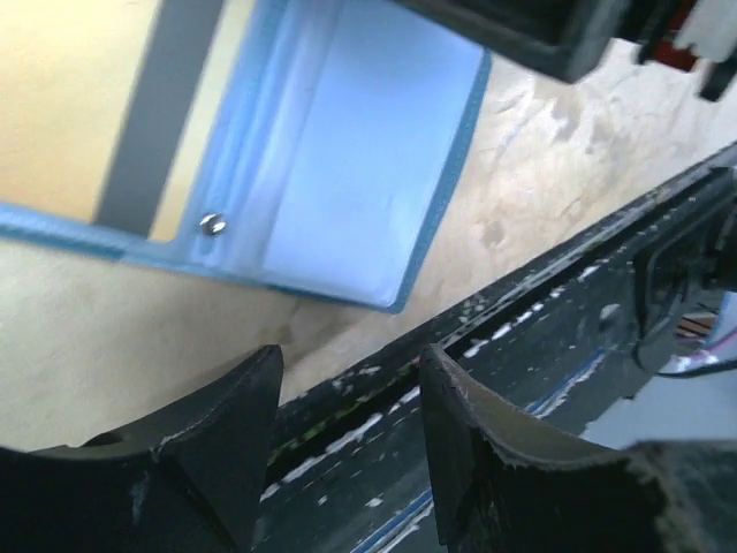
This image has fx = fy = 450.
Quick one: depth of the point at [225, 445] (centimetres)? 8.8 cm.
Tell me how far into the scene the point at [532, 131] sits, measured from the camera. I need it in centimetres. 19.4 cm from the camera.
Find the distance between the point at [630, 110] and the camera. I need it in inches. The point at [630, 110] sits about 9.1 in away.
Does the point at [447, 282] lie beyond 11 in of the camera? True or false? False
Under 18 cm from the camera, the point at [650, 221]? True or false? False
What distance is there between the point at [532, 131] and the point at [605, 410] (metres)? About 0.210 m apart.
